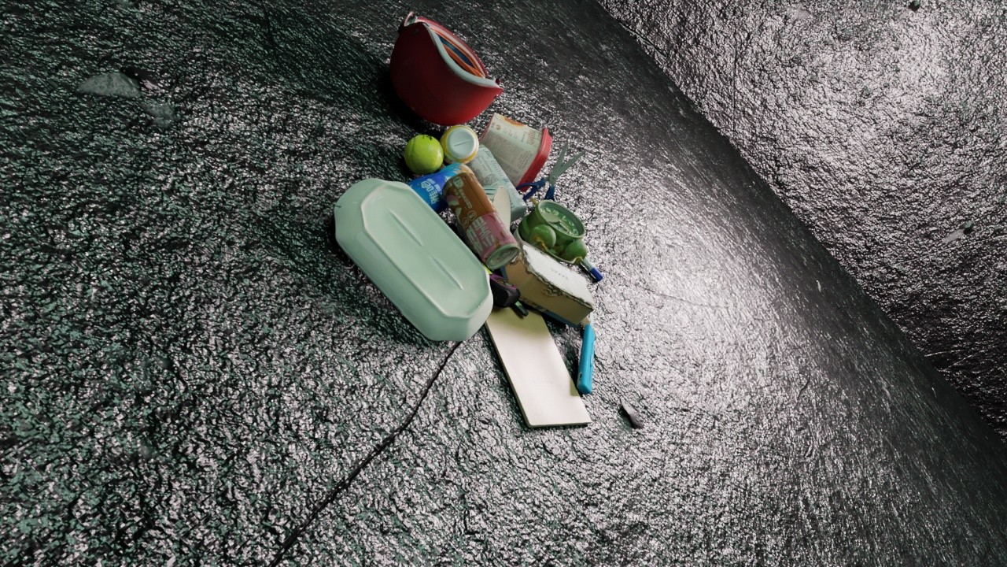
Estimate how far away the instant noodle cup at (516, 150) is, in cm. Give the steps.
Edge pixels: (485, 128), (544, 164)
Actual size ≈ 13.4 cm
Apparent size = sqrt((544 - 485)^2 + (164 - 128)^2) = 69 px
Focal length ≈ 720 px
Distance from the camera = focal length * actual size / apparent size = 720 * 13.4 / 69 = 139.8 cm
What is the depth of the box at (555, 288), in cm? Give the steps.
Edge pixels: (508, 264), (591, 313)
Actual size ≈ 16.0 cm
Apparent size = sqrt((591 - 508)^2 + (313 - 264)^2) = 96 px
Distance from the camera = focal length * actual size / apparent size = 720 * 16.0 / 96 = 120.0 cm
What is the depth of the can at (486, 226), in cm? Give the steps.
Edge pixels: (461, 172), (509, 263)
Actual size ≈ 15.1 cm
Apparent size = sqrt((509 - 461)^2 + (263 - 172)^2) = 103 px
Distance from the camera = focal length * actual size / apparent size = 720 * 15.1 / 103 = 105.6 cm
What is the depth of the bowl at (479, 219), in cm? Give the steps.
Edge pixels: (463, 176), (507, 262)
Actual size ≈ 15.5 cm
Apparent size = sqrt((507 - 463)^2 + (262 - 176)^2) = 97 px
Distance from the camera = focal length * actual size / apparent size = 720 * 15.5 / 97 = 115.1 cm
